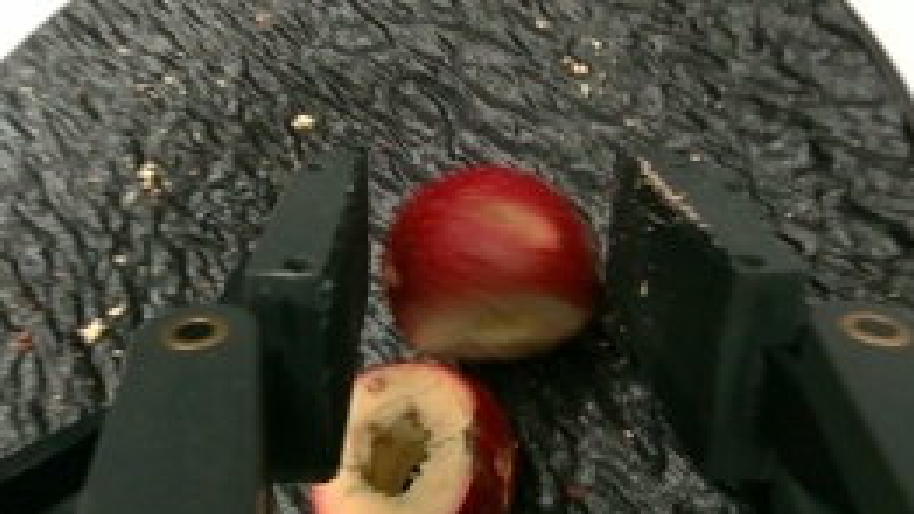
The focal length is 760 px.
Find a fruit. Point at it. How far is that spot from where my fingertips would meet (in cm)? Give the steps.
Where the fingertips would meet: at (496, 211), depth ~ 11.2 cm
Fruit: at (492, 257), depth ~ 8.9 cm
Forward = object depth - fingertip depth = 8.9 - 11.2 = -2.3 cm
Right of the fingertips ~ -0.2 cm
Down from the fingertips ~ 0.4 cm
Total distance = sqrt(forward**2 + right**2 + down**2) = sqrt((-2.3)**2 + (-0.2)**2 + 0.4**2) = 2.3 cm
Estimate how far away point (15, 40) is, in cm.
24.5
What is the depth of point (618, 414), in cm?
11.0
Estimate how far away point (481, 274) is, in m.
0.089
